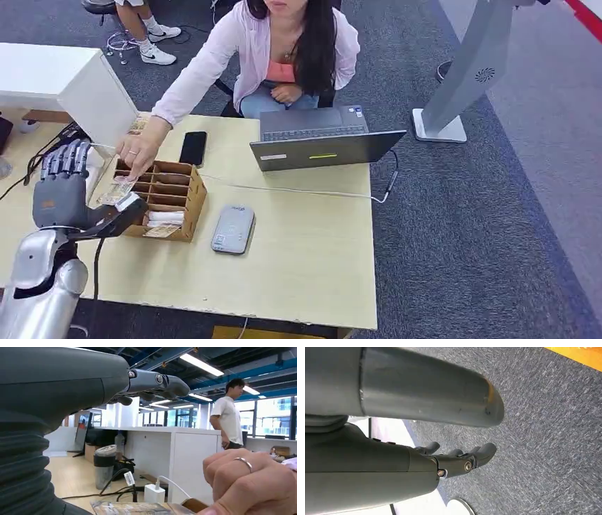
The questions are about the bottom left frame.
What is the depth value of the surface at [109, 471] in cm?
53.6
